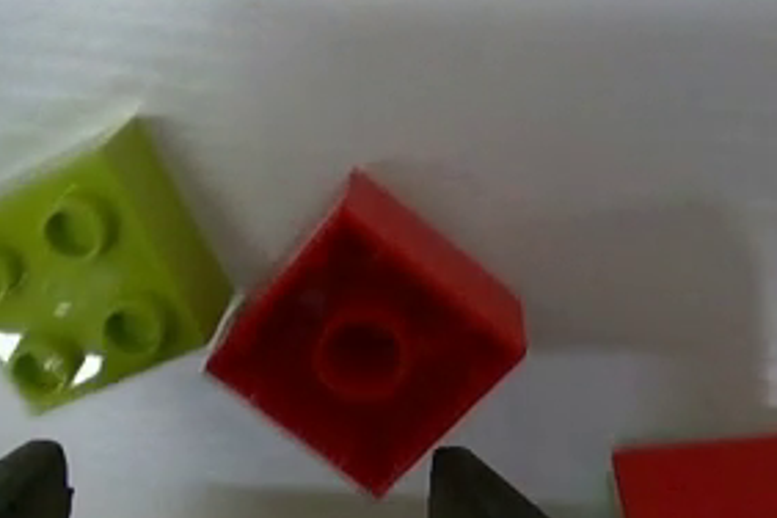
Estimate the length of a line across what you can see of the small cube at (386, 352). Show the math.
True size: about 3.2 cm
Endpoints: (284, 268), (462, 416)
Size in pixels = sqrt((462 - 284)^2 + (416 - 268)^2) = 231 px
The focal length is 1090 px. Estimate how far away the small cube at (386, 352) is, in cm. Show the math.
Distance = focal length * true size / size in pixels = 1090 * 3.2 / 231 = 15.1 cm
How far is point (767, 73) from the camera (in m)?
0.145
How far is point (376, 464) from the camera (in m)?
0.155
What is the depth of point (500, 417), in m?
0.173
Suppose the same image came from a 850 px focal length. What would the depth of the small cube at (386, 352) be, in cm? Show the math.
Distance = focal length * true size / size in pixels = 850 * 3.2 / 231 = 11.8 cm
